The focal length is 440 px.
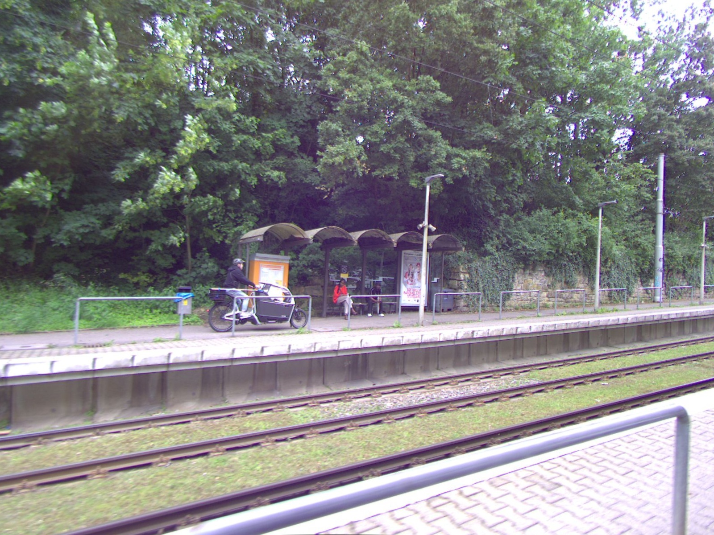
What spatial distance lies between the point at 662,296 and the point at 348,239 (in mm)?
21177

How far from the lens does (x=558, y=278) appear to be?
20.4 metres

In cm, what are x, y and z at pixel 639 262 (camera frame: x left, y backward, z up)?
(-1493, -2391, 24)

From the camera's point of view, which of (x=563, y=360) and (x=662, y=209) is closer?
(x=563, y=360)

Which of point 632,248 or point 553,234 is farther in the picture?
point 632,248

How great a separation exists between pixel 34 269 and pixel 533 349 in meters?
16.1

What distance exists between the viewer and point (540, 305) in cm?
1905

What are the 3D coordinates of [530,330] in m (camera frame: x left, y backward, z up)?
(-5.29, -13.64, -1.85)

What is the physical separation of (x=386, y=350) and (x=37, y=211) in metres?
11.7

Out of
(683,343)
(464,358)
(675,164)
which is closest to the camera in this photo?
(464,358)

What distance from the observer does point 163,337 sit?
9.32 metres

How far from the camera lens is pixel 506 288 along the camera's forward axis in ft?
60.1

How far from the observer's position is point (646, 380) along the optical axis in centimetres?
1073

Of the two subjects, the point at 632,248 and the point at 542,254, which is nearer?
the point at 542,254

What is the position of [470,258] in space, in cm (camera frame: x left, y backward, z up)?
(-447, -1755, 35)

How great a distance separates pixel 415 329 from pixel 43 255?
12757 mm

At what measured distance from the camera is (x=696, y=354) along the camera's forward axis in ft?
46.7

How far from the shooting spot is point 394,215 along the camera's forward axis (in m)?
16.7

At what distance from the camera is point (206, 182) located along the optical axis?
53.8ft

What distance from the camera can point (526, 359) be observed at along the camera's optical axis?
1344 cm

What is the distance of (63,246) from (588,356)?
16522mm

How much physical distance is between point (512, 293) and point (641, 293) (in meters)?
10.5

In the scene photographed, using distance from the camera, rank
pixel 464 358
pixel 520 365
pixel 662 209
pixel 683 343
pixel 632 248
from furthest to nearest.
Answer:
1. pixel 662 209
2. pixel 632 248
3. pixel 683 343
4. pixel 464 358
5. pixel 520 365
